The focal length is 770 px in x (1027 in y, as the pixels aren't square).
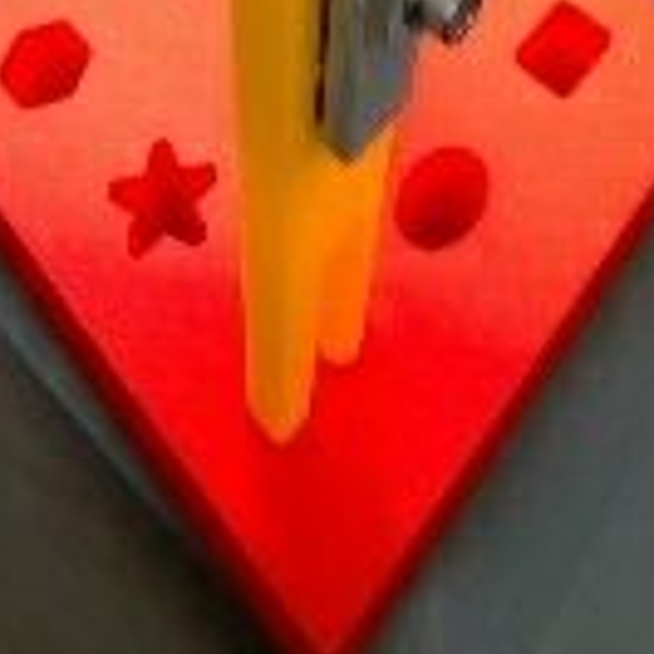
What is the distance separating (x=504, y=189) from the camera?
268 mm

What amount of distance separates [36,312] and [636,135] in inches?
9.06

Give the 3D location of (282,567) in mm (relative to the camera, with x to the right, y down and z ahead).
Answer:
(-12, 49, 216)

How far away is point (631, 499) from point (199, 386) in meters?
0.155

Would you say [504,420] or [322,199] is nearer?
[322,199]

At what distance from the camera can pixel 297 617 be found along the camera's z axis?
212mm

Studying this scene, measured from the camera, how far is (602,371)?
0.982 feet

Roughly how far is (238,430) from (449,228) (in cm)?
11.2

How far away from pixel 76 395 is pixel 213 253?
2.86 inches

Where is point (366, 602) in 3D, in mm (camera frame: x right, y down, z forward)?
(10, 55, 215)

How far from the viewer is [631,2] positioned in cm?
30.7

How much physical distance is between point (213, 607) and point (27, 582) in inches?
2.27

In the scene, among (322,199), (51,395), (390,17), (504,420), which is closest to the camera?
(390,17)

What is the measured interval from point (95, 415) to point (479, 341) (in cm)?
13.7

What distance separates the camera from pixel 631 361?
11.86 inches

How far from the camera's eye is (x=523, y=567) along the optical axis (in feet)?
0.881

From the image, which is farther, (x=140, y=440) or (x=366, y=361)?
(x=140, y=440)

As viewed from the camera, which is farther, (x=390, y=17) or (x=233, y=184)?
(x=233, y=184)

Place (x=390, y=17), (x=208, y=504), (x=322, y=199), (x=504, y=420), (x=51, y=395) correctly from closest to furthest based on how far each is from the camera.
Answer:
(x=390, y=17) < (x=322, y=199) < (x=208, y=504) < (x=504, y=420) < (x=51, y=395)

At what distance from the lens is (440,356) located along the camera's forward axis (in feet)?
0.797

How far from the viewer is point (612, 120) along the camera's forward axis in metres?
0.282

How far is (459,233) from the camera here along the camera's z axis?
0.977 ft

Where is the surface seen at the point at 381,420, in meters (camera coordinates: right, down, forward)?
(0.016, 0.020, 0.234)
